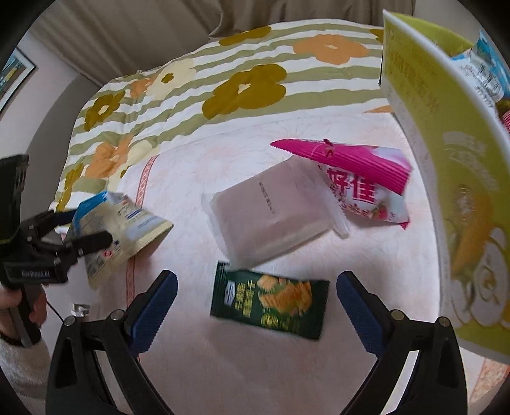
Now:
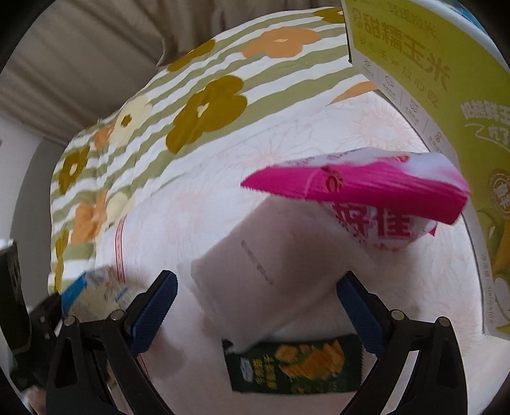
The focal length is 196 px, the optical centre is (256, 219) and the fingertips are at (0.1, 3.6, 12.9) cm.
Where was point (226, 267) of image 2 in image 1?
[242, 198]
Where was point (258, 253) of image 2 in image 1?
[269, 192]
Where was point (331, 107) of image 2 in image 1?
[352, 116]
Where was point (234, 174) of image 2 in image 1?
[263, 141]
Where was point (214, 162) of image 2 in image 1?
[249, 130]
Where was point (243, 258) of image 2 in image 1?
[257, 194]
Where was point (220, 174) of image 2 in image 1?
[253, 139]
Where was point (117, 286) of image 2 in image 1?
[132, 207]
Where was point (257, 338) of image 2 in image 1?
[249, 262]
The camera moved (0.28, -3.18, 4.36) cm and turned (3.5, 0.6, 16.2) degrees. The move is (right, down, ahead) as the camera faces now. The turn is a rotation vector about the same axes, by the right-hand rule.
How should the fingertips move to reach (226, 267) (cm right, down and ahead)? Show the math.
In image 1: (242, 198)
Lens distortion: small
With the camera's turn undone = (242, 198) rotated by (-3.5, -0.6, -16.2) degrees = (236, 215)
Disparity in y = 215 − 267 = -52 px
Pixels from centre = 215 − 219 = -4 px
Depth = (focal length × move down − pixels from centre × move ahead) / disparity = (196 × (-3.18) − (-4) × 4.36) / (-52) = (-623.28 − (-17.44)) / (-52) = -605.84 / (-52) = 11.7 cm
Right of the camera ≈ -1.9 cm
Down from the camera ≈ 3.0 cm
From the fingertips = (right, down, depth) − fingertips = (-1.9, 3.0, 11.7) − (0.1, 3.6, 12.9) = (-2.0, -0.6, -1.2) cm
If I closed now, would that point be between the fingertips? yes
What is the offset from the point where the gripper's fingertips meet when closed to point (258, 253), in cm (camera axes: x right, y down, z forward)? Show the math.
In image 1: (269, 192)
Lens distortion: small
With the camera's turn undone = (269, 192) rotated by (-3.5, -0.6, -16.2) degrees = (261, 202)
Disparity in y = 202 − 253 = -51 px
Pixels from centre = 202 − 219 = -17 px
Depth = (focal length × move down − pixels from centre × move ahead) / disparity = (196 × (-3.18) − (-17) × 4.36) / (-51) = (-623.28 − (-74.12)) / (-51) = -549.16 / (-51) = 10.8 cm
Right of the camera = (x − centre x) × depth / focal length = (258 − 256) × 10.8 / 196 = 0.1 cm
Down from the camera = (y − centre y) × depth / focal length = (253 − 219) × 10.8 / 196 = 1.9 cm
From the fingertips = (right, down, depth) − fingertips = (0.1, 1.9, 10.8) − (0.1, 3.6, 12.9) = (0.0, -1.7, -2.1) cm
If I closed now, would that point be between the fingertips? no
